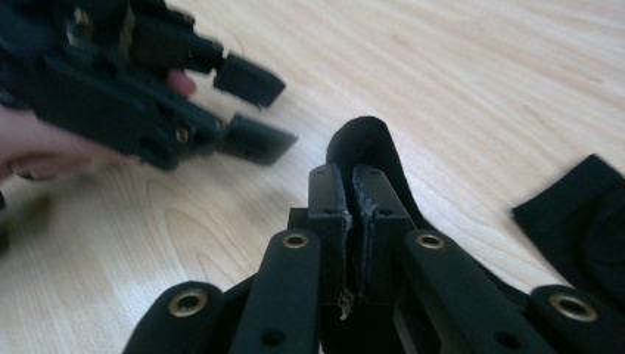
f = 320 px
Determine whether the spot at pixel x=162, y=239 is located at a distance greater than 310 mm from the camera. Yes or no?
no
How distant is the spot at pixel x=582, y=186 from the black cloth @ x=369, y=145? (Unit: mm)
131
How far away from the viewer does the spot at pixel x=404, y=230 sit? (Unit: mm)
77
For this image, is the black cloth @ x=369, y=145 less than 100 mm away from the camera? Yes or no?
no
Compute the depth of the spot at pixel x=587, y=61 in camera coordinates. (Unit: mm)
240
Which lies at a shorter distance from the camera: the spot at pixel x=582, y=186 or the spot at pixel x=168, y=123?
spot at pixel x=168, y=123
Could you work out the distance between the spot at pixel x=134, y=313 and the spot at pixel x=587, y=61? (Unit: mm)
349
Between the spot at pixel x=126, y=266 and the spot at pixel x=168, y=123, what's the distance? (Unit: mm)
102
